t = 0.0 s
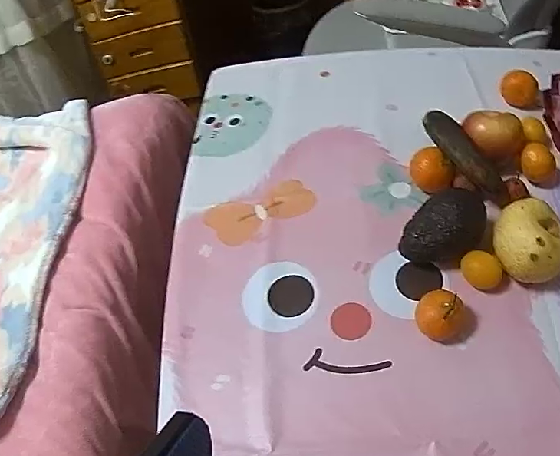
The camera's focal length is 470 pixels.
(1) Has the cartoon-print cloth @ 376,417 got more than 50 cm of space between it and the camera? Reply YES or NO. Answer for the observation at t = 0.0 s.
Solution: NO.
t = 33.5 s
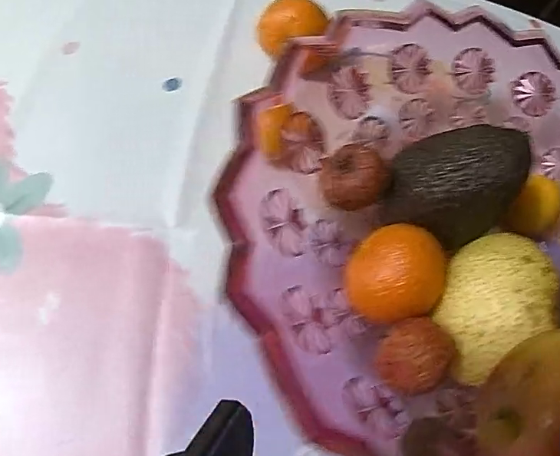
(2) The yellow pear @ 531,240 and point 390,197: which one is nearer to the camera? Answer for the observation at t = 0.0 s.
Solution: yellow pear @ 531,240
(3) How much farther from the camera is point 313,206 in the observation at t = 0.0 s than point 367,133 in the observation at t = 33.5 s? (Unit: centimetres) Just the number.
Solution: 22
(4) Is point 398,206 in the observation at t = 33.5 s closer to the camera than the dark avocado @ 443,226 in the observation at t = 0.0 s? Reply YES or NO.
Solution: YES.
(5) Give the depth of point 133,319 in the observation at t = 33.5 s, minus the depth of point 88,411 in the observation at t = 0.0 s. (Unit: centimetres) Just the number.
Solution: -32
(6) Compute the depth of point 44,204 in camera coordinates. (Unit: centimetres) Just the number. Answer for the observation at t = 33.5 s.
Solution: 24
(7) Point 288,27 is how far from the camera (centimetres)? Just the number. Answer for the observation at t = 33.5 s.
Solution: 27
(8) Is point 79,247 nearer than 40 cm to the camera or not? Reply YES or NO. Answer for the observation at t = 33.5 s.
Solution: YES.
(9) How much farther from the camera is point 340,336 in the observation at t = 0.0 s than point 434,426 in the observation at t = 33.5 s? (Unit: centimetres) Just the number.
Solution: 20
